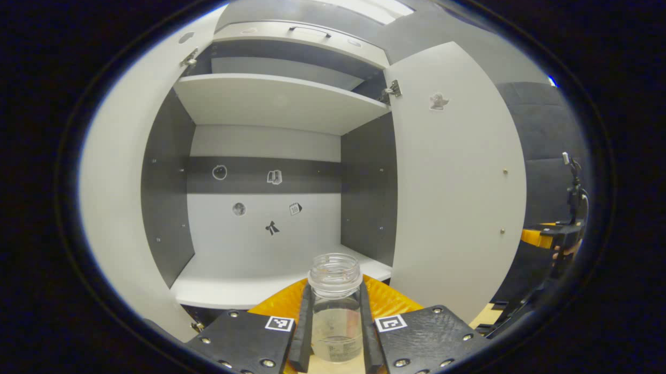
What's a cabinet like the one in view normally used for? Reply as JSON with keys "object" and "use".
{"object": "cabinet", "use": "storing items on shelves behind doors"}
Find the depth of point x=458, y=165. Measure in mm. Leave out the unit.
243
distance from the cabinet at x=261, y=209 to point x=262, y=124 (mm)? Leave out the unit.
302
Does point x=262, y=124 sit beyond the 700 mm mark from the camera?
Nope
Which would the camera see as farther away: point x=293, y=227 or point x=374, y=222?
point x=293, y=227
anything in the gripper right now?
A clear, open-topped jar or bottle
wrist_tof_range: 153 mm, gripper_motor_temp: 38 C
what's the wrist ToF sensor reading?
The wrist ToF sensor reads 153 mm.
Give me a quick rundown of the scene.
A wide fisheye view looks into an open white and grey cabinet with a shelf and some small stickers or markings on its back panel. Black gripper fingers are at the bottom of the frame with a clear container between them. The room beyond the open door on the right is mostly dark grey.
